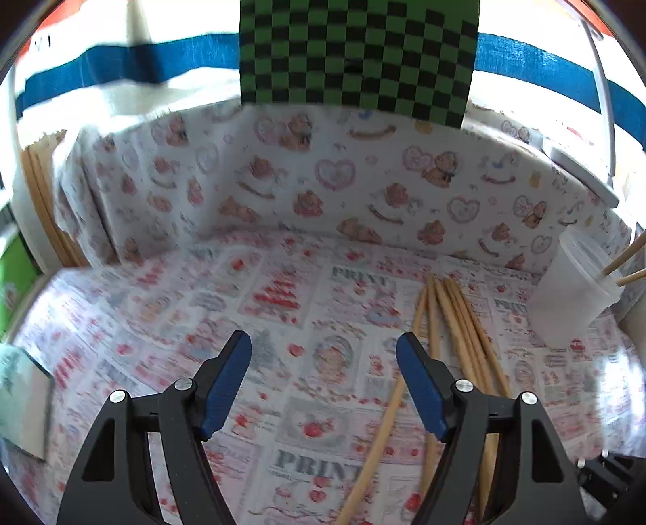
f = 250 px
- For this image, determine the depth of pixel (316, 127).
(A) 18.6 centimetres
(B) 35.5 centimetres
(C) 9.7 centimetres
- (A) 18.6 centimetres
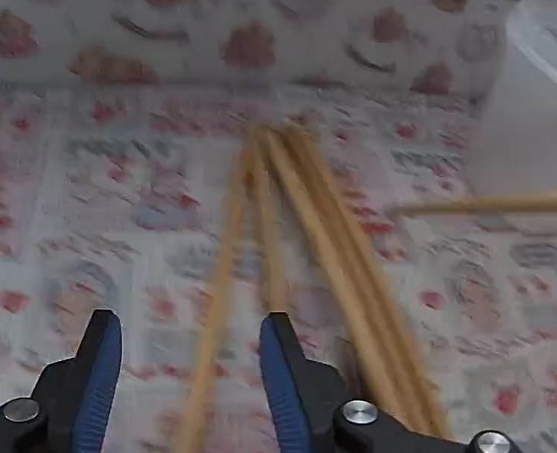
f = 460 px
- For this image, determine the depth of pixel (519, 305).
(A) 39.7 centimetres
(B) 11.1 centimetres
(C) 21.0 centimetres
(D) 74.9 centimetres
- (C) 21.0 centimetres
